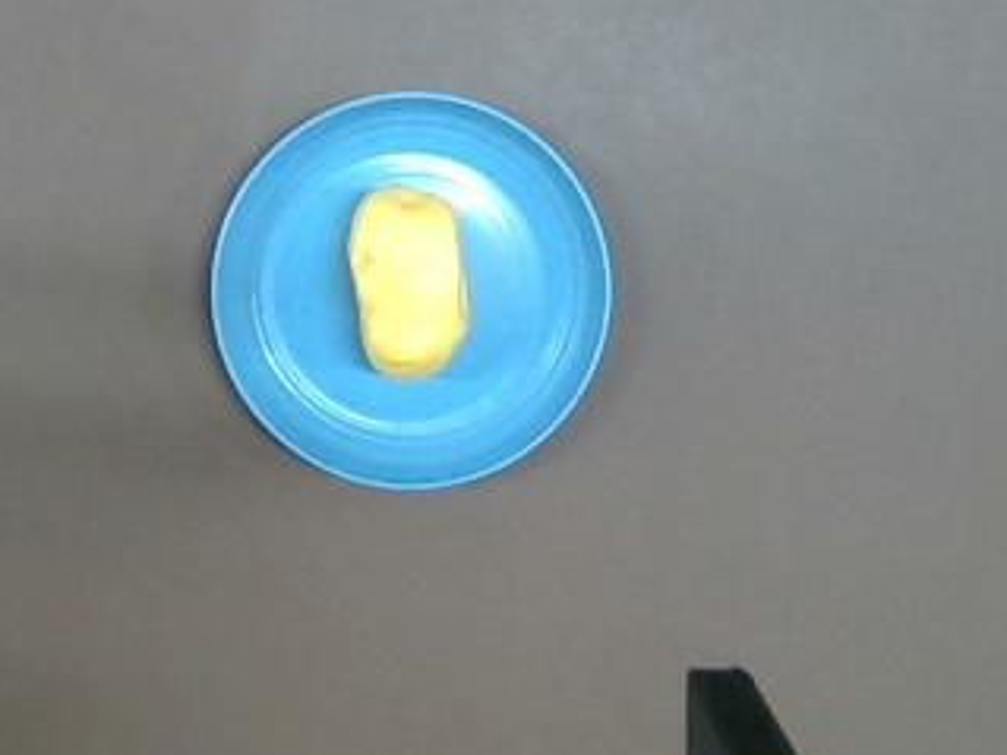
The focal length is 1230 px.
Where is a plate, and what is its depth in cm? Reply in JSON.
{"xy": [291, 386], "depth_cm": 61.9}
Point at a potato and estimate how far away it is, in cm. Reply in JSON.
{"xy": [408, 279], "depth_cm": 57.5}
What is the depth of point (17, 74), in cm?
61.5
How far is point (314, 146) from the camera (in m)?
0.61
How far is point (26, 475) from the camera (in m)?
0.63
